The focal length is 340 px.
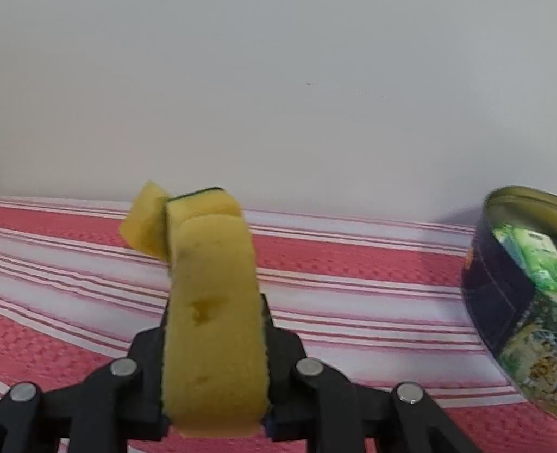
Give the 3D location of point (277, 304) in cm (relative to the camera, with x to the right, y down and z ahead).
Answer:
(0.0, 5.6, 23.6)

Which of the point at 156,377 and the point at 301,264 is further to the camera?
the point at 301,264

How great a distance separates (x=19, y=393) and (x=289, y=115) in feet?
1.030

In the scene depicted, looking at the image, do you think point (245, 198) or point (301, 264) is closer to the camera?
point (301, 264)

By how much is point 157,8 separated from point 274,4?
119mm

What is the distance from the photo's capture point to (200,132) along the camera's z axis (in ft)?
1.103

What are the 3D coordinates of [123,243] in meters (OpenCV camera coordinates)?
(-0.146, 0.016, 0.291)

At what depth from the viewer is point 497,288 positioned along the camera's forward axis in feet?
0.614

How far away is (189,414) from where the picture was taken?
0.221 ft

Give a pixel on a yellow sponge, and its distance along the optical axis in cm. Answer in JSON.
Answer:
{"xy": [212, 328], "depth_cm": 8.0}

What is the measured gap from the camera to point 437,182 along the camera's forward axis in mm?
336

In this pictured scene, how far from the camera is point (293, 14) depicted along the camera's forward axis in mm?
267

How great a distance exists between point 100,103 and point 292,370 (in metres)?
0.367

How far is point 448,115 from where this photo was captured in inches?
11.75

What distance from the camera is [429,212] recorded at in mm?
355

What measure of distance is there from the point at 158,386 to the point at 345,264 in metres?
0.228

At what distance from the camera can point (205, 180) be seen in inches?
14.28

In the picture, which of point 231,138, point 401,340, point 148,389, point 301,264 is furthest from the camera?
point 231,138
